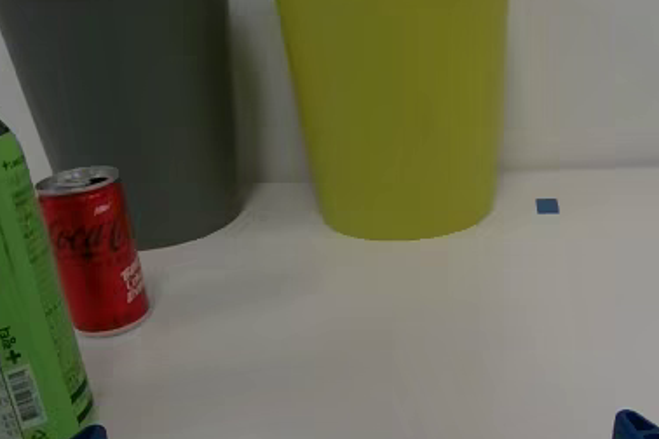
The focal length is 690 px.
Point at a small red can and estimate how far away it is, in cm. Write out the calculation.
Pixel: (89, 229)
Edges: (74, 170), (117, 332)
Apparent size = √((117 - 74)² + (332 - 170)²) = 168 px
Real size ≈ 11.1 cm
Depth = focal length × real size / apparent size = 690 × 11.1 / 168 = 45.6 cm
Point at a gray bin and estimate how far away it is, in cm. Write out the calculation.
Pixel: (150, 77)
Edges: (34, 118), (230, 102)
Apparent size = √((230 - 34)² + (118 - 102)²) = 197 px
Real size ≈ 16.3 cm
Depth = focal length × real size / apparent size = 690 × 16.3 / 197 = 57.1 cm
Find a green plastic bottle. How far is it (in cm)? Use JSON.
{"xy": [14, 368], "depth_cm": 32.1}
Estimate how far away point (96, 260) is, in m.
0.43
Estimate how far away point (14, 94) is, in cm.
72.7
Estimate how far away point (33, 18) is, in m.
0.50
